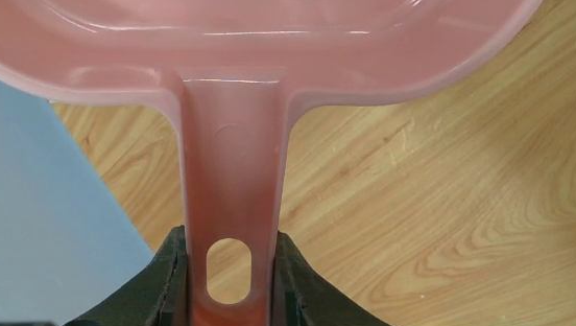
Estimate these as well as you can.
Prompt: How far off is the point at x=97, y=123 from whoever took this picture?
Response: About 0.424 metres

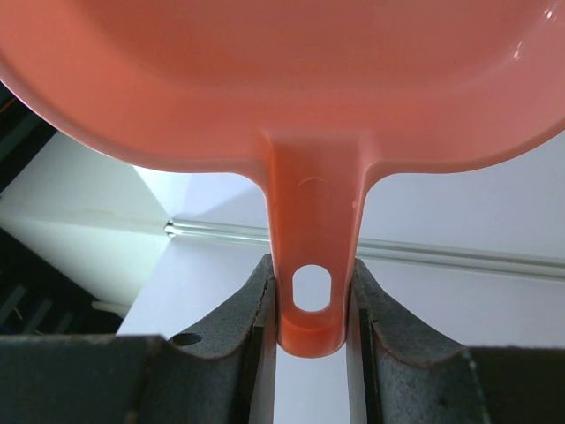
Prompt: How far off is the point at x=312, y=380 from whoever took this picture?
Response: About 0.627 metres

